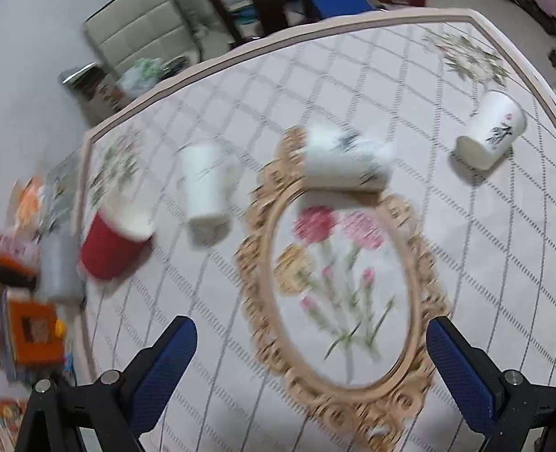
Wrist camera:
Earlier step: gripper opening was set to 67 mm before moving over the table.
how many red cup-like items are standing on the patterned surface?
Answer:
Just one
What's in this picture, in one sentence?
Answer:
A wrist or gripper camera looks down at a white table surface with a dotted pattern and a floral design in a tan scrolled frame, with a few white items and a red one on it and black gripper fingers at the bottom corners.
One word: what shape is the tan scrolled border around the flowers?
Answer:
Oval
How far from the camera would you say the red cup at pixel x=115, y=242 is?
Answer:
0.316 m
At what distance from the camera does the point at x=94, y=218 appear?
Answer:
0.321 m
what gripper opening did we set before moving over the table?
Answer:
The gripper opening was set to 67 mm.
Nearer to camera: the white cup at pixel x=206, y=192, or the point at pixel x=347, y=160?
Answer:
the point at pixel x=347, y=160
